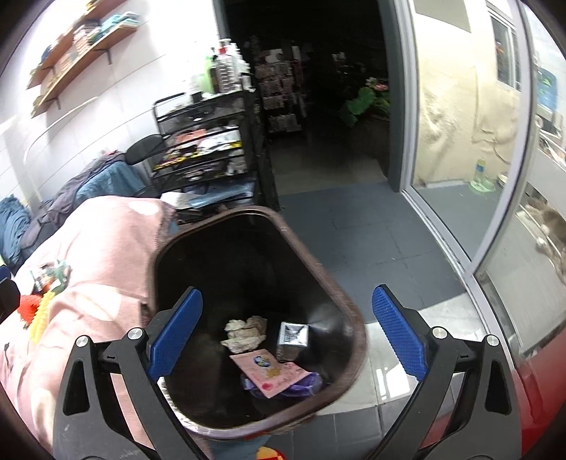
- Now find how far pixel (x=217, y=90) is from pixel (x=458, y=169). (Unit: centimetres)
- 167.0 centimetres
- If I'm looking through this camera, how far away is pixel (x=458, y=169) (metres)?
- 1.234 metres
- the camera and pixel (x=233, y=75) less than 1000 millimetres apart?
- Yep
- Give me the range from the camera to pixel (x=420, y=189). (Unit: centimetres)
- 130.5 centimetres
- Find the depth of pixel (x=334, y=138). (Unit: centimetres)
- 257.8 centimetres
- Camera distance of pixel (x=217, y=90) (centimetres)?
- 63.0 centimetres
